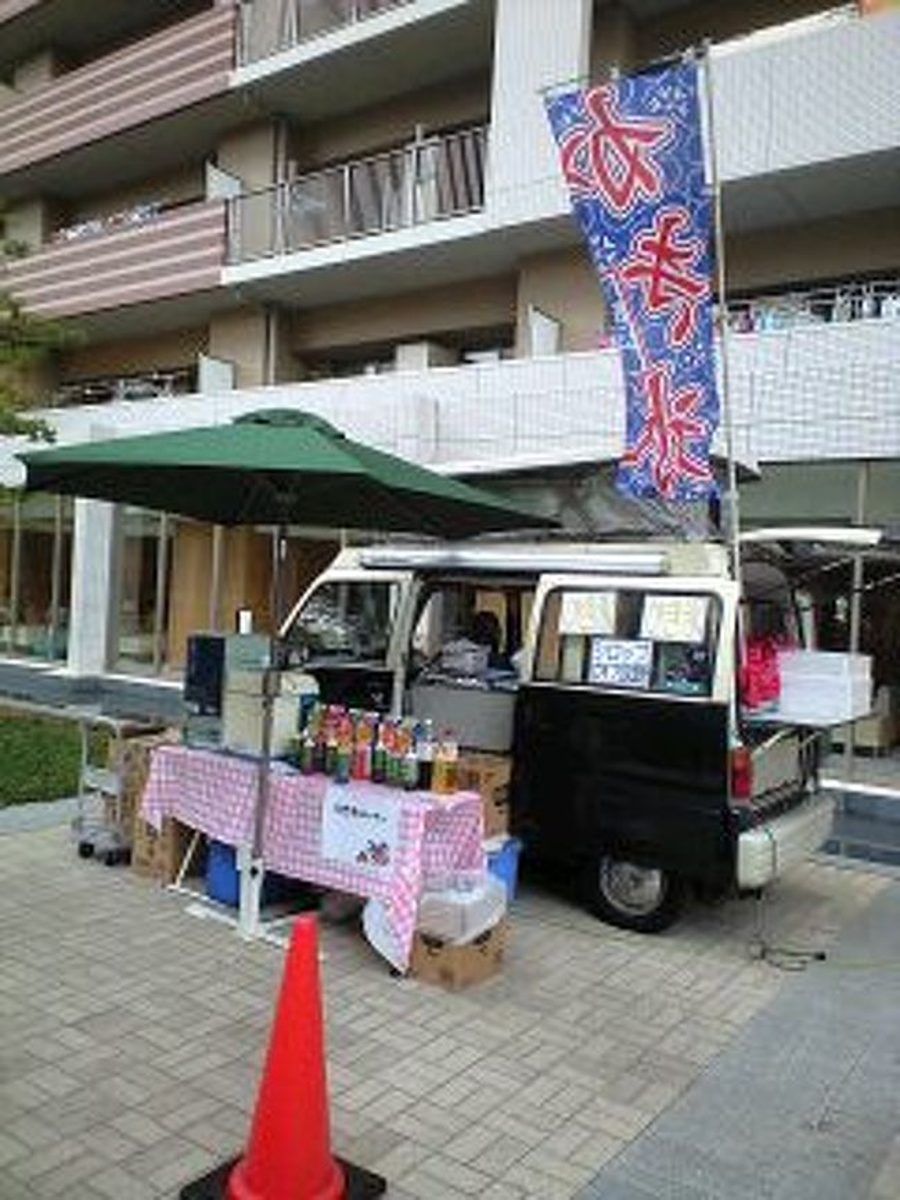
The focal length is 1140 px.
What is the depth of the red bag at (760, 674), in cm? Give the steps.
Edges: (760, 638), (760, 710)
True span ≈ 39.7 cm
Span in the image = 710 − 638 = 72 px
Depth = focal length × true span ÷ span in the image = 1140 × 39.7 ÷ 72 = 628.6 cm
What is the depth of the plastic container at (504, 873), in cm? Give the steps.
Edges: (514, 838), (508, 900)
True span ≈ 35.9 cm
Span in the image = √((514 − 508)² + (900 − 838)²) = 62 px
Depth = focal length × true span ÷ span in the image = 1140 × 35.9 ÷ 62 = 660.1 cm
